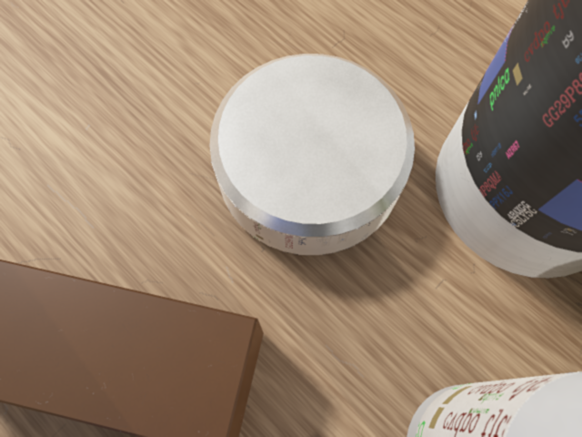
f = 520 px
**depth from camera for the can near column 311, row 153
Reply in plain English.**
Roughly 210mm.

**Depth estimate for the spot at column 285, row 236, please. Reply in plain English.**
Roughly 206mm.

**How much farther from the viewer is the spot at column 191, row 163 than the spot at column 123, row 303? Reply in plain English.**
65mm more distance.

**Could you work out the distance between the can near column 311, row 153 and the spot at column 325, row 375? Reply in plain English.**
Around 91mm, point to point.

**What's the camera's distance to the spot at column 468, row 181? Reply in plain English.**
It's 205mm away.

